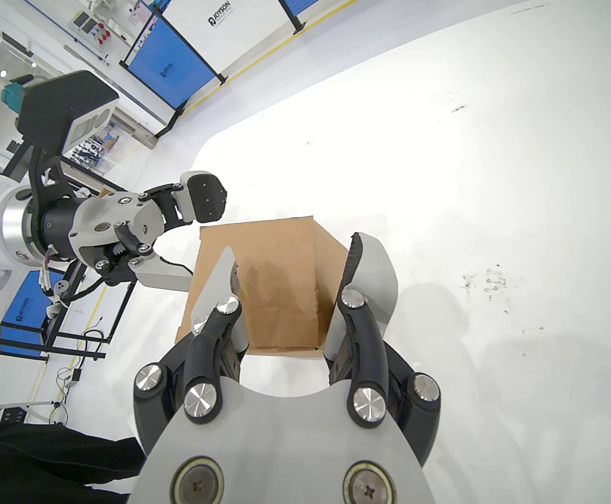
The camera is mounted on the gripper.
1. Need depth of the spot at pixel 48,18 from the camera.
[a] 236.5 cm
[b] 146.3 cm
a
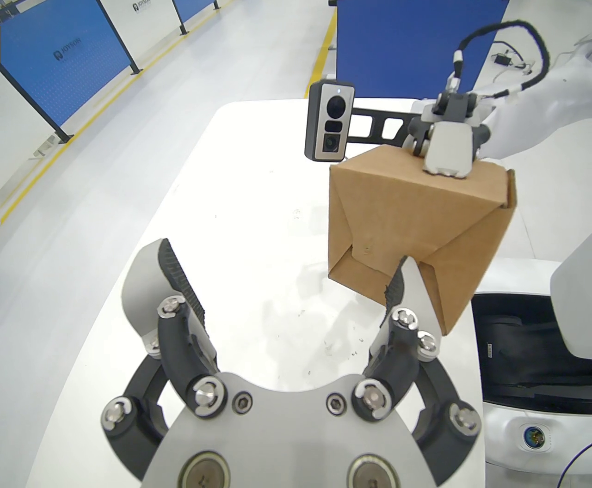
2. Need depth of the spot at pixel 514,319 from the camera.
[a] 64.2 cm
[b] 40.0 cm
a
